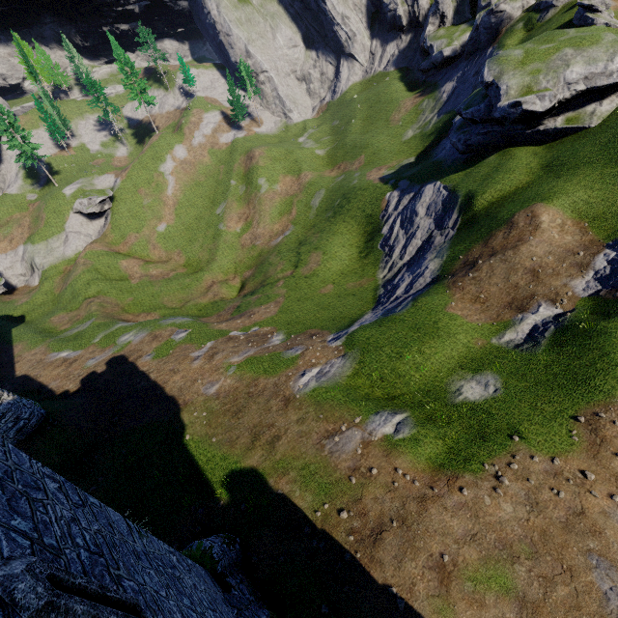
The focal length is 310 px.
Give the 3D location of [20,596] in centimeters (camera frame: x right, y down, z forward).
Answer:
(-307, 306, 329)

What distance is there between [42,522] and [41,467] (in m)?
2.09

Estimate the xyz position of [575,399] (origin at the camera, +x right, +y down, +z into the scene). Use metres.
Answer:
(12.29, 4.17, 14.27)

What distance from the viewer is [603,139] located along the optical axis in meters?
23.2

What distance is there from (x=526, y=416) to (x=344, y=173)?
4713 centimetres

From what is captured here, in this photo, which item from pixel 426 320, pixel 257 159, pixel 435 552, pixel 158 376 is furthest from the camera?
pixel 257 159

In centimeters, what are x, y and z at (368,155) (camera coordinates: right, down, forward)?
(986, -2540, 5128)

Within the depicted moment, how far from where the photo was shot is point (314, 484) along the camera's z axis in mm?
15375

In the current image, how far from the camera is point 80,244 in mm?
55562

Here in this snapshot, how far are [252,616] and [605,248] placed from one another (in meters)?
26.6

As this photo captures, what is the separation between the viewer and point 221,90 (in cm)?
7175

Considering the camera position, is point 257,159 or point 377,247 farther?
point 257,159

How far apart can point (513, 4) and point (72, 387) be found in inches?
2648

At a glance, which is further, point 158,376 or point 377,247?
point 377,247

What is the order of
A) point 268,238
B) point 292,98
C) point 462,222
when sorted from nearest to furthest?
point 462,222
point 268,238
point 292,98

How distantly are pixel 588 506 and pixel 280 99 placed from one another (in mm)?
79616

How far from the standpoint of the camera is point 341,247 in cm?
4100

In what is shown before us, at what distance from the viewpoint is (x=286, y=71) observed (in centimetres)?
6875

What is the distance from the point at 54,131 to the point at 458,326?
84.9 metres

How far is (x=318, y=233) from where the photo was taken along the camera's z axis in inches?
1788

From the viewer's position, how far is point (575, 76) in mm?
24406

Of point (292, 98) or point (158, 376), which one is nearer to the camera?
point (158, 376)

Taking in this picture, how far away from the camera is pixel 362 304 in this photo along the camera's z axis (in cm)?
3177
